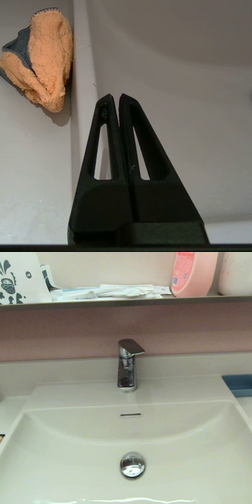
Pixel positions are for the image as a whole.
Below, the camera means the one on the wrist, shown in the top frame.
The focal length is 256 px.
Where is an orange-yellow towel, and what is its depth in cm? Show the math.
Position in the image: (38, 58)
Endpoints: (21, 91), (71, 32)
Apparent size = sqrt((71 - 21)^2 + (91 - 32)^2) = 77 px
Physical size: about 7.2 cm
Depth = focal length * physical size / apparent size = 256 * 7.2 / 77 = 23.9 cm
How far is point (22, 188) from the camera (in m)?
0.204
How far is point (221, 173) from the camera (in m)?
0.247
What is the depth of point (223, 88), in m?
0.344
